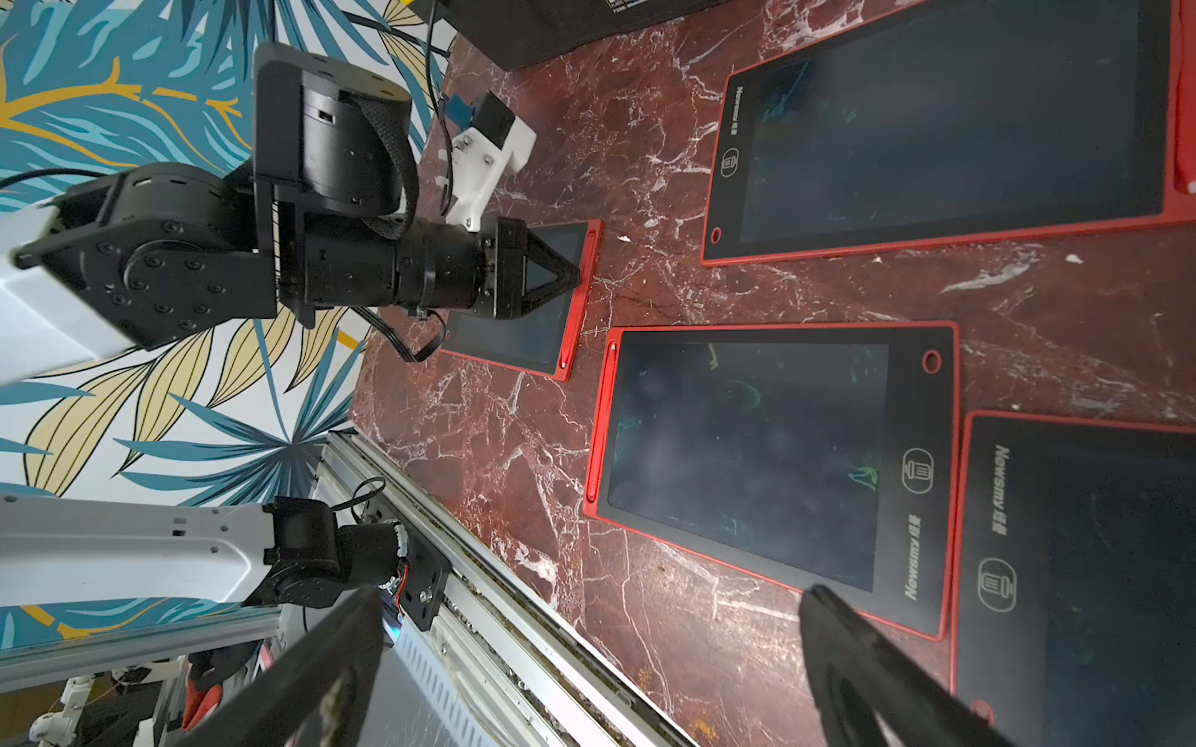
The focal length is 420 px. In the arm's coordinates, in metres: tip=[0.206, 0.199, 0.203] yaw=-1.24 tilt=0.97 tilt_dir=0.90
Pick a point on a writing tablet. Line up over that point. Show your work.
Writing tablet: at (969, 120)
Where the gripper would land: (799, 552)
Gap right in the picture ≈ 0.113 m
Gap up in the picture ≈ 0.206 m
Picture right, in the arm's axes = (cos(yaw), sin(yaw)) = (cos(-1.24), sin(-1.24)) = (0.325, -0.946)
Picture up, in the arm's axes = (-sin(yaw), cos(yaw)) = (0.946, 0.325)
Move = gap right × picture right + gap up × picture up = 0.113 × (0.325, -0.946) + 0.206 × (0.946, 0.325) = (0.232, -0.040) m
New position = tip + move = (0.206, 0.199) + (0.232, -0.040) = (0.438, 0.159) m
Distance to move = √(0.232² + (-0.040)²) = 0.235 m
Lined up before moving (within 0.02 m)? 0.235 ≥ 0.02, so no
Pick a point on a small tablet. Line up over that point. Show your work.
Small tablet: at (774, 447)
Where the gripper would land: (799, 552)
Gap right in the picture ≈ -0.006 m
Gap up in the picture ≈ 0.055 m
Picture right, in the arm's axes = (cos(yaw), sin(yaw)) = (cos(-1.24), sin(-1.24)) = (0.325, -0.946)
Picture up, in the arm's axes = (-sin(yaw), cos(yaw)) = (0.946, 0.325)
Move = gap right × picture right + gap up × picture up = -0.006 × (0.325, -0.946) + 0.055 × (0.946, 0.325) = (0.050, 0.024) m
New position = tip + move = (0.206, 0.199) + (0.050, 0.024) = (0.256, 0.223) m
Distance to move = √(0.050² + 0.024²) = 0.055 m
Lined up before moving (within 0.02 m)? 0.055 ≥ 0.02, so no
